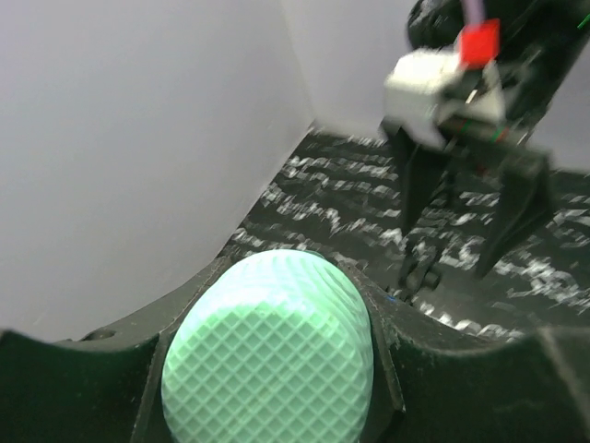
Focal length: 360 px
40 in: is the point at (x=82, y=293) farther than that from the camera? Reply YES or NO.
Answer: NO
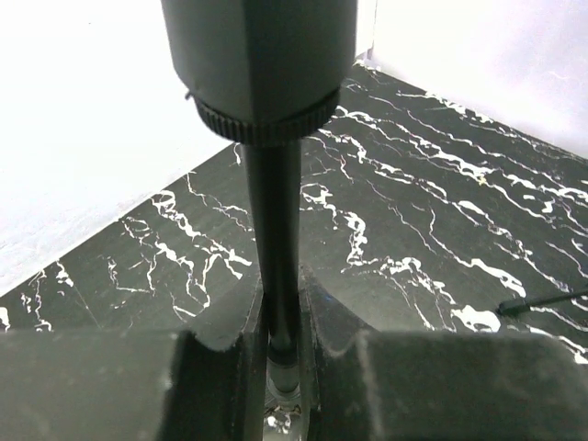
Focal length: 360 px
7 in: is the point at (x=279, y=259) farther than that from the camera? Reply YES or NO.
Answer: NO
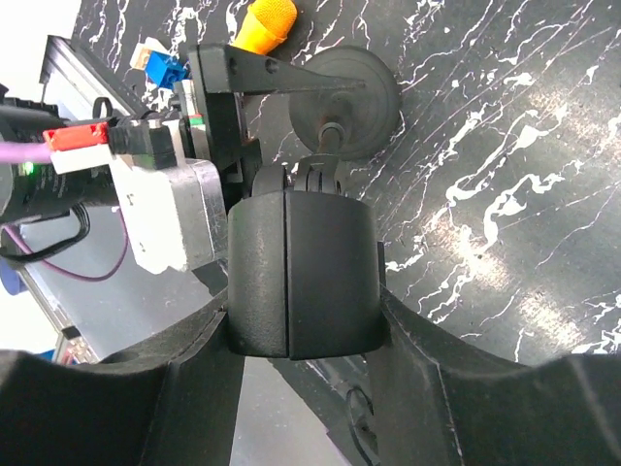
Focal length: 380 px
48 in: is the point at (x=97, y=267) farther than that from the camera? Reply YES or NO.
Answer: NO
